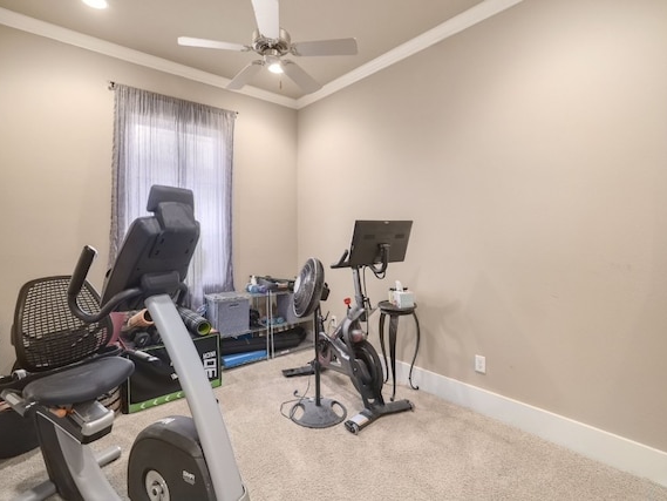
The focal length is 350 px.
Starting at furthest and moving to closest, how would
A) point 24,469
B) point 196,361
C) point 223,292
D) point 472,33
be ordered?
point 223,292 > point 472,33 > point 24,469 > point 196,361

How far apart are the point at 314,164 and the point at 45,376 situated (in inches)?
126

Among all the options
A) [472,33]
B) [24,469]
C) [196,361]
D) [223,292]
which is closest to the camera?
[196,361]

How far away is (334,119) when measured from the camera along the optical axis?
12.7ft

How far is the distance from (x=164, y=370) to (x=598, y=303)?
3.03 metres

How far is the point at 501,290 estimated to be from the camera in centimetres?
254

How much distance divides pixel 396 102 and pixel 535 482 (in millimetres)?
2965

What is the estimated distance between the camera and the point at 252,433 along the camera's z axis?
2.33 meters

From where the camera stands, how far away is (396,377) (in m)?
3.25

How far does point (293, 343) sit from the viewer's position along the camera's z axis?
13.1 ft

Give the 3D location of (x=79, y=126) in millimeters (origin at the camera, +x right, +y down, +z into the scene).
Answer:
(-2147, -1048, 2890)

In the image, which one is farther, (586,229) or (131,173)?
(131,173)

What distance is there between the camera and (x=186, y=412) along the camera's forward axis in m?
2.62

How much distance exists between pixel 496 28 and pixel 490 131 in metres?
0.72

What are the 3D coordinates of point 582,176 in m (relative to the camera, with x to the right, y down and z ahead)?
(1.51, -0.45, 2.17)

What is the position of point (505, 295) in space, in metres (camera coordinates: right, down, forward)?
(1.22, 0.32, 2.52)

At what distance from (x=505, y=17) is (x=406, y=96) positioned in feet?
2.99

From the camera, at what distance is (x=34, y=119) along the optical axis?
2.69 m

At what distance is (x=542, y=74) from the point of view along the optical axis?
7.60 ft

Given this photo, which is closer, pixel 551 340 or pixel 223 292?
pixel 551 340

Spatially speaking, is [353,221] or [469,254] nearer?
[469,254]

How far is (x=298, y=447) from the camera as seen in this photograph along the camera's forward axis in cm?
218

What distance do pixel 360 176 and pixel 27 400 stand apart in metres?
3.01
